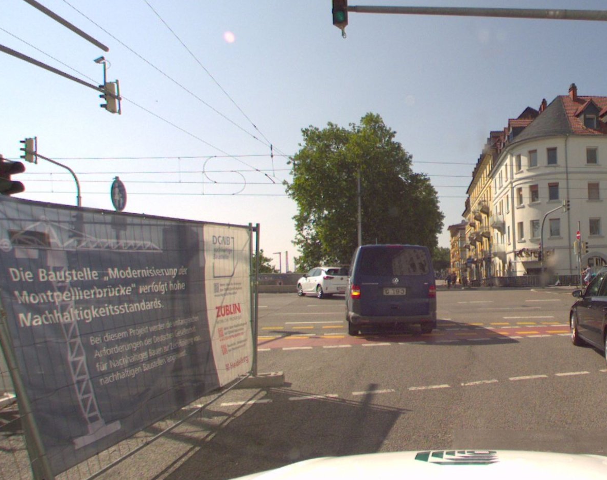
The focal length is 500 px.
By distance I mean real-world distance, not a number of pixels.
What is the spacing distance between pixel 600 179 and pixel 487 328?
131ft

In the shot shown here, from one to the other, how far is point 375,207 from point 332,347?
1418 inches

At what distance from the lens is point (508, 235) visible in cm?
5086

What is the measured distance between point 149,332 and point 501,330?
8228 millimetres

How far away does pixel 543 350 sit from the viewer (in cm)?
769

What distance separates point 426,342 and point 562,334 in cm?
313

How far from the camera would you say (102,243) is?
4.37 metres

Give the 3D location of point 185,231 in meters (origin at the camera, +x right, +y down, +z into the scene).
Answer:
(-1.07, -0.07, 5.41)

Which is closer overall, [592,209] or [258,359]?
[258,359]

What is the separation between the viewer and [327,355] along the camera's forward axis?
828 cm

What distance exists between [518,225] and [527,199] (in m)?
2.94

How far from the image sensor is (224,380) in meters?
5.64

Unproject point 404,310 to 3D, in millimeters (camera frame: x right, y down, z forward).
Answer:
(1997, 1382, 9776)

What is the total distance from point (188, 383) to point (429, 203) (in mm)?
52918

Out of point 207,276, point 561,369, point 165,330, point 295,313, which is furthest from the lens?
point 295,313

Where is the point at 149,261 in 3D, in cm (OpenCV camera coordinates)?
(-123, 19, 480)

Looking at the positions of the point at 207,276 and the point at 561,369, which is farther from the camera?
the point at 561,369

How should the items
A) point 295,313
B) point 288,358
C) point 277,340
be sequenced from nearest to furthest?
point 288,358, point 277,340, point 295,313

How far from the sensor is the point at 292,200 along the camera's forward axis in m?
46.5

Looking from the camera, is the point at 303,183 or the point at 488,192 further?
the point at 488,192

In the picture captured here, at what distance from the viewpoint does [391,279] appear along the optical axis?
986cm

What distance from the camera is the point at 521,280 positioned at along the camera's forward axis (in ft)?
136

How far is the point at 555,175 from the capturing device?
141 ft
